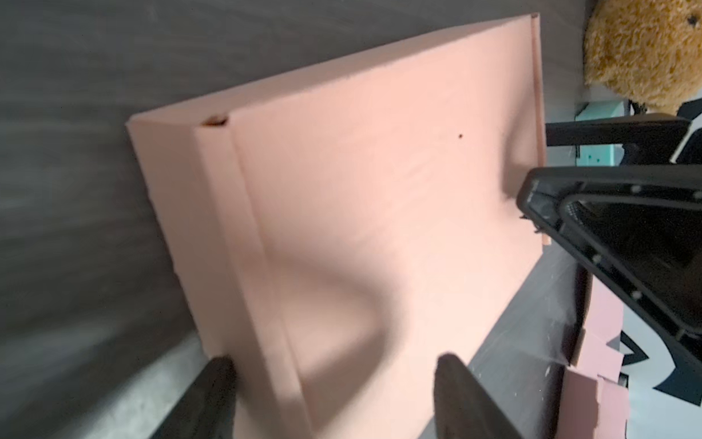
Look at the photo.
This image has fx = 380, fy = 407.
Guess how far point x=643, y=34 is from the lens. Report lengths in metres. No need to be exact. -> 0.35
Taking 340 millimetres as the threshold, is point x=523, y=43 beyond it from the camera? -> nope
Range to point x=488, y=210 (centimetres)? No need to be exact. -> 14
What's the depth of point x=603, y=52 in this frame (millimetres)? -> 368
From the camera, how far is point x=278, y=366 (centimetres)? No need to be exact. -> 8
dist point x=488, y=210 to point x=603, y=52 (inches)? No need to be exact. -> 13
